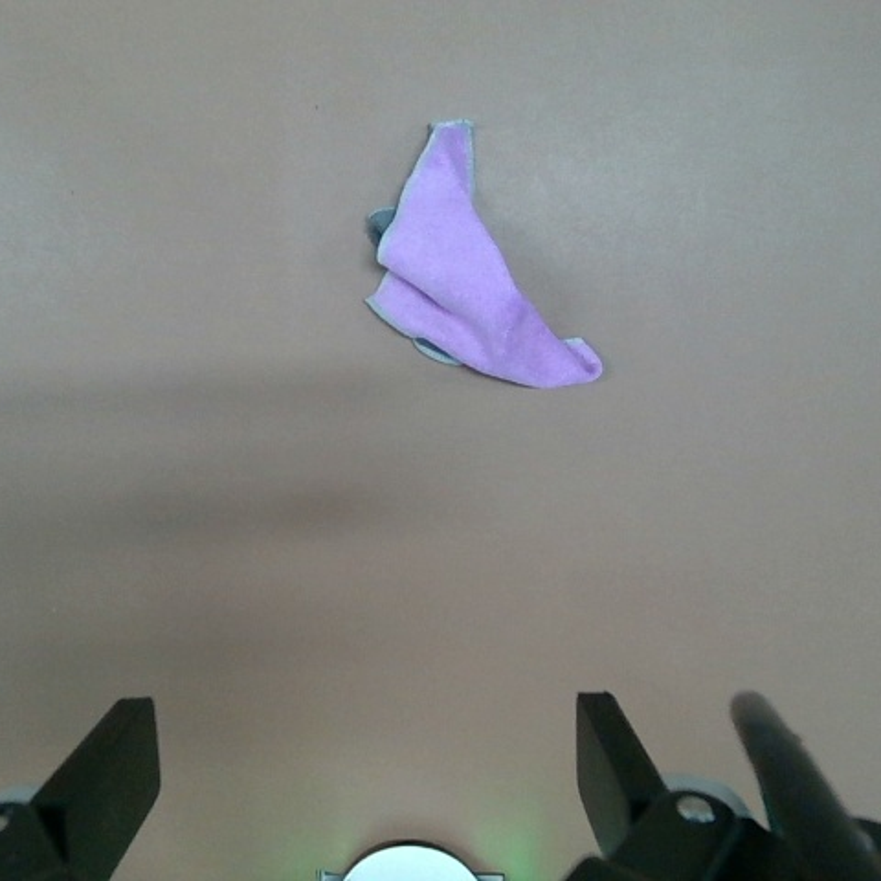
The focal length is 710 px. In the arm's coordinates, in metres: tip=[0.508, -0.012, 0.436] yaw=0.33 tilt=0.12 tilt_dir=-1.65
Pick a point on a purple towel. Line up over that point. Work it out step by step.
Purple towel: at (450, 294)
Where the gripper would land: (423, 394)
Gap right in the picture ~ 0.023 m
Gap up in the picture ~ 0.083 m
Picture right, in the arm's axes = (cos(yaw), sin(yaw)) = (cos(0.33), sin(0.33)) = (0.946, 0.324)
Picture up, in the arm's axes = (-sin(yaw), cos(yaw)) = (-0.324, 0.946)
Move = gap right * picture right + gap up * picture up = 0.023 * (0.946, 0.324) + 0.083 * (-0.324, 0.946) = (-0.005, 0.086) m
Target = tip + move = (0.508, -0.012) + (-0.005, 0.086) = (0.503, 0.074) m
Length of the move = sqrt((-0.005)**2 + 0.086**2) = 0.086 m
Already lined up (within 0.02 m)? 0.086 >= 0.02, so no
